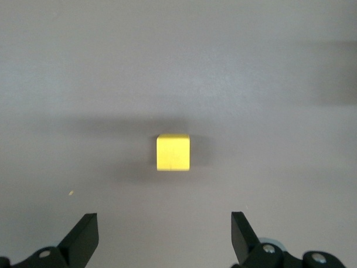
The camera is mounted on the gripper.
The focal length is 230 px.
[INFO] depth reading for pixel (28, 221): 41 centimeters
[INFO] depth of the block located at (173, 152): 34 centimeters
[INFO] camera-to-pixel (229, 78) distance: 37 centimeters
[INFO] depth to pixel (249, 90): 37 centimeters
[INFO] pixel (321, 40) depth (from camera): 36 centimeters
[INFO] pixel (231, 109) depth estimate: 38 centimeters
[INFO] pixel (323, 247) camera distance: 40 centimeters
